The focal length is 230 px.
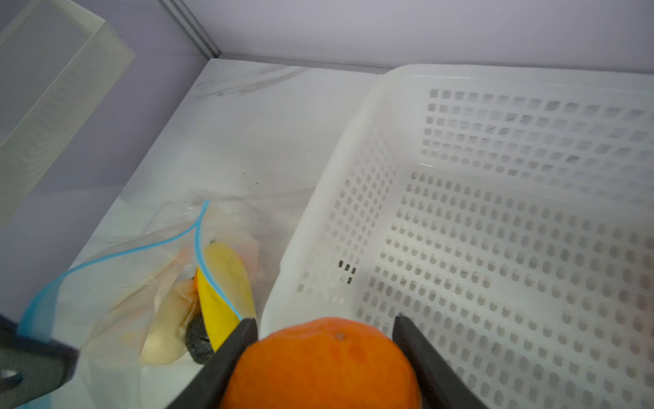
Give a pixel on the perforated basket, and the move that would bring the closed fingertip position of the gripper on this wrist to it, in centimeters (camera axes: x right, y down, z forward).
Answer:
(318, 212), offset (-0.2, -3.9, 9.6)

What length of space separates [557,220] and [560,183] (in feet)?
0.11

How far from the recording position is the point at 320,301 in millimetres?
216

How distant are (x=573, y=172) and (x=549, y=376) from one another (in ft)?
0.52

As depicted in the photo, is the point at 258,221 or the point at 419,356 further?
the point at 258,221

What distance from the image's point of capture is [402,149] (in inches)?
10.27

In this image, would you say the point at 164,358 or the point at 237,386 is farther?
the point at 164,358

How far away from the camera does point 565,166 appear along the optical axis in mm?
201

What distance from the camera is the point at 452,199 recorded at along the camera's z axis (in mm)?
254

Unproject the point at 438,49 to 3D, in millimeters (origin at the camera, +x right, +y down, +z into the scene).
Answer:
(159, -190, 314)

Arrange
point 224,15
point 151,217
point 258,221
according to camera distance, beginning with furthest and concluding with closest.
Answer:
point 224,15, point 151,217, point 258,221

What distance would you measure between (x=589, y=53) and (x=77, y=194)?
2.707 ft

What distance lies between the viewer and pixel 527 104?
0.604 ft

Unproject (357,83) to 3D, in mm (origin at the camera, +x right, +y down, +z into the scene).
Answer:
(55, -172, 370)

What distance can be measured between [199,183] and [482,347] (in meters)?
0.45

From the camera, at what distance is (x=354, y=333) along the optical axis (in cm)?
7.5

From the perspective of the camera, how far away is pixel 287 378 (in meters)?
0.06

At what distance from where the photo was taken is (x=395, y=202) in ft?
0.89
